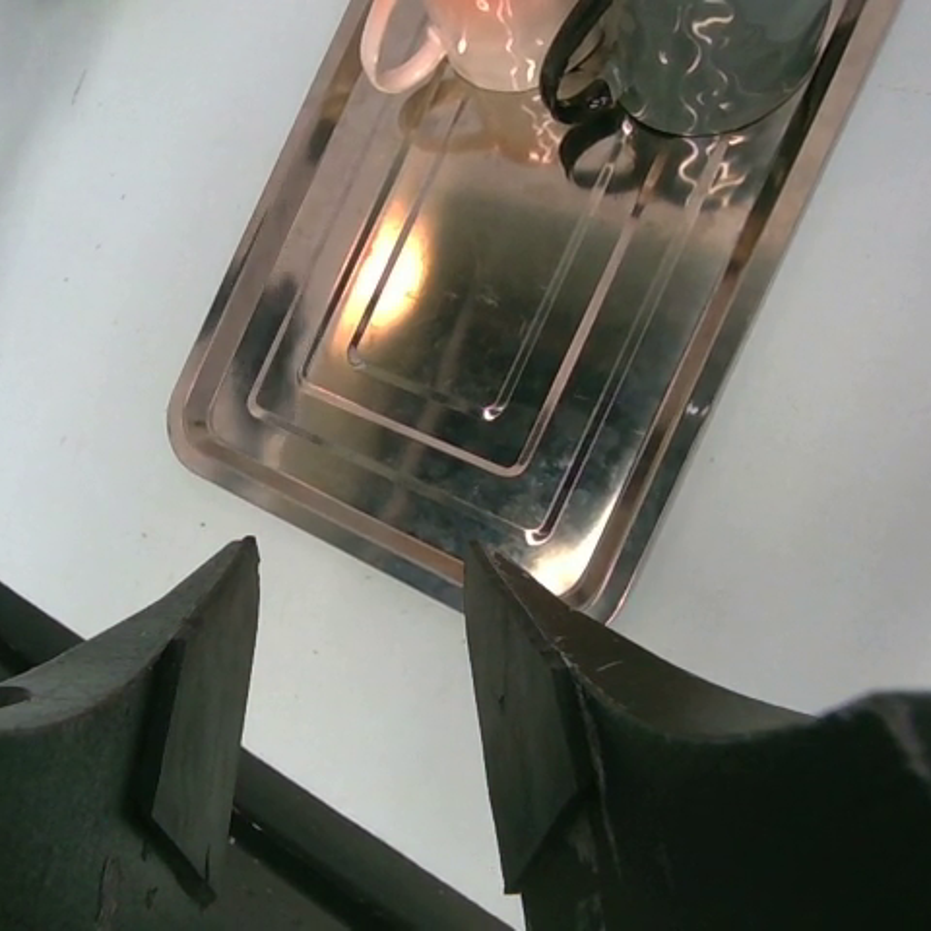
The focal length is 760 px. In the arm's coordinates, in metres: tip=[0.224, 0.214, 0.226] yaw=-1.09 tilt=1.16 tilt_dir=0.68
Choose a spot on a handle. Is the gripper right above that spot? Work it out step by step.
Handle: at (416, 72)
Where the gripper would land: (554, 604)
Gap right in the picture: about -0.049 m
Gap up in the picture: about 0.271 m
Picture right, in the arm's axes = (cos(yaw), sin(yaw)) = (cos(-1.09), sin(-1.09)) = (0.462, -0.887)
Picture up, in the arm's axes = (-sin(yaw), cos(yaw)) = (0.887, 0.462)
Move = gap right * picture right + gap up * picture up = -0.049 * (0.462, -0.887) + 0.271 * (0.887, 0.462) = (0.218, 0.169) m
New position = tip + move = (0.224, 0.214) + (0.218, 0.169) = (0.442, 0.383) m
Length of the move = sqrt(0.218^2 + 0.169^2) = 0.276 m
Lined up (within 0.02 m)? 0.276 >= 0.02, so no
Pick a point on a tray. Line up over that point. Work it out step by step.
Tray: at (466, 344)
Where the gripper would land: (554, 604)
Gap right in the picture: about -0.033 m
Gap up in the picture: about 0.124 m
Picture right, in the arm's axes = (cos(yaw), sin(yaw)) = (cos(-1.09), sin(-1.09)) = (0.462, -0.887)
Picture up, in the arm's axes = (-sin(yaw), cos(yaw)) = (0.887, 0.462)
Move = gap right * picture right + gap up * picture up = -0.033 * (0.462, -0.887) + 0.124 * (0.887, 0.462) = (0.095, 0.087) m
New position = tip + move = (0.224, 0.214) + (0.095, 0.087) = (0.319, 0.301) m
Length of the move = sqrt(0.095^2 + 0.087^2) = 0.129 m
Already lined up (within 0.02 m)? 0.129 >= 0.02, so no
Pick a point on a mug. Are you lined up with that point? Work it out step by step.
Mug: at (695, 66)
Where the gripper would land: (554, 604)
Gap right in the picture: about 0.079 m
Gap up in the picture: about 0.205 m
Picture right, in the arm's axes = (cos(yaw), sin(yaw)) = (cos(-1.09), sin(-1.09)) = (0.462, -0.887)
Picture up, in the arm's axes = (-sin(yaw), cos(yaw)) = (0.887, 0.462)
Move = gap right * picture right + gap up * picture up = 0.079 * (0.462, -0.887) + 0.205 * (0.887, 0.462) = (0.218, 0.025) m
New position = tip + move = (0.224, 0.214) + (0.218, 0.025) = (0.442, 0.239) m
Length of the move = sqrt(0.218^2 + 0.025^2) = 0.219 m
Lined up (within 0.02 m)? 0.219 >= 0.02, so no
